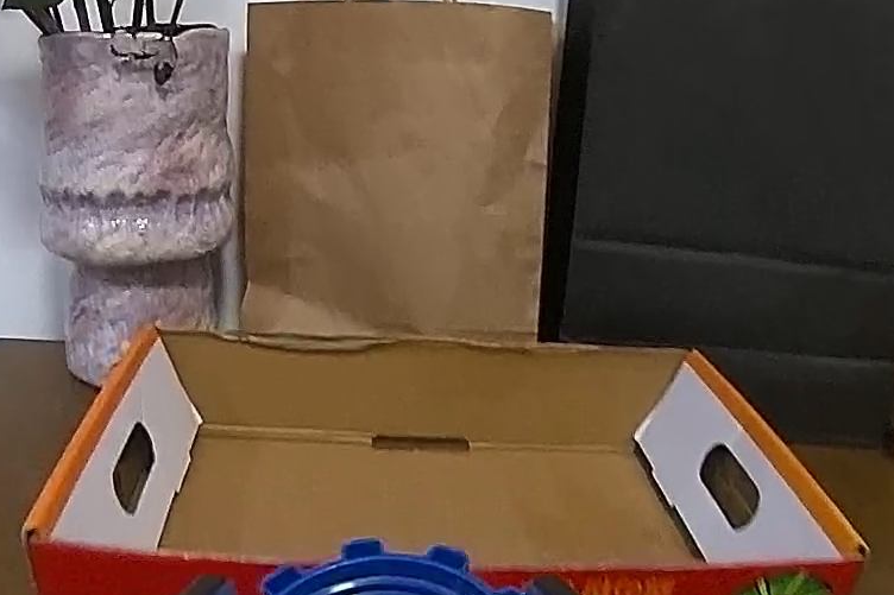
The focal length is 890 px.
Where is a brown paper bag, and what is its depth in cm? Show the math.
Pixel: (391, 119)
Edges: (242, 101), (547, 114)
Span in pixels = sqrt((547 - 242)^2 + (114 - 101)^2) = 305 px
True span ≈ 20.8 cm
Distance from the camera = focal length * true span / span in pixels = 890 * 20.8 / 305 = 60.7 cm
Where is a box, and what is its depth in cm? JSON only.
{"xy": [623, 473], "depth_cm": 52.2}
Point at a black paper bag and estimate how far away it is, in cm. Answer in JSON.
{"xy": [748, 108], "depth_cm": 50.6}
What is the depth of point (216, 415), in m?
0.533
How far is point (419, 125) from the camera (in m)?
0.564
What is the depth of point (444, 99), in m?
0.558
